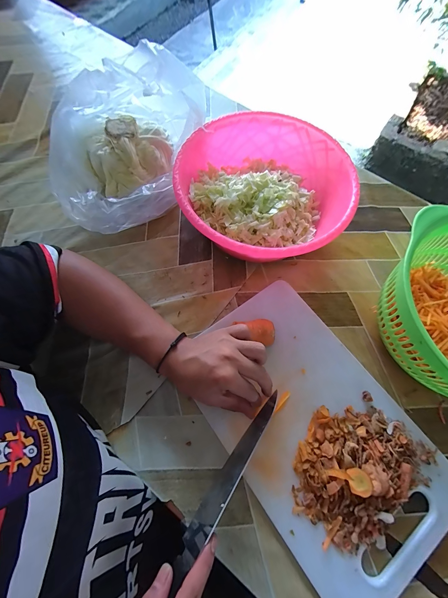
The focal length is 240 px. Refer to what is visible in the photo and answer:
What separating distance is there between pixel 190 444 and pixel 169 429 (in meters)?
0.031

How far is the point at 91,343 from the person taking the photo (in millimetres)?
323

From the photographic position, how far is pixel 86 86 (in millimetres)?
312

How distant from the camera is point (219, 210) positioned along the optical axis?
33.6cm

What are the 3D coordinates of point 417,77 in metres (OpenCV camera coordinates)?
(1.294, -1.483, 1.635)

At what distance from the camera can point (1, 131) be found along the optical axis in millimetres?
450

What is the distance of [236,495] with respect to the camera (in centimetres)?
27.1

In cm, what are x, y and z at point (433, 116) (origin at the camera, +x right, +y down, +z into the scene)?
(140.1, -122.0, 163.7)

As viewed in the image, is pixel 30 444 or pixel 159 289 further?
pixel 159 289

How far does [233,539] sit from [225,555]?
1.5 cm

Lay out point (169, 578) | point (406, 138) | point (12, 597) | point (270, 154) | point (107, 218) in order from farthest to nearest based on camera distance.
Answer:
point (406, 138), point (270, 154), point (107, 218), point (169, 578), point (12, 597)

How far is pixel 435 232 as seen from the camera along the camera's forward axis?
277 mm

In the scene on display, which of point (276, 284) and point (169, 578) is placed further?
point (276, 284)

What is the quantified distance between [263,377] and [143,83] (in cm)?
40.3

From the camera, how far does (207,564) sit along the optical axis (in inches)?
8.11

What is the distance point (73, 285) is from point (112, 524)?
0.780 ft

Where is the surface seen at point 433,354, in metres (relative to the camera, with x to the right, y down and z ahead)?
(0.201, 0.054, 0.235)

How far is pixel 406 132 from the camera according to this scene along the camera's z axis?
1.540 m

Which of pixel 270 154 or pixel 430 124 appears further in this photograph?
pixel 430 124

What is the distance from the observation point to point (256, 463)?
279mm

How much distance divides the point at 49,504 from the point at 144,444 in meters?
0.126

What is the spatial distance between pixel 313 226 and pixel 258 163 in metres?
0.138

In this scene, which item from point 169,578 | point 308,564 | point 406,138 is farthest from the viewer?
point 406,138
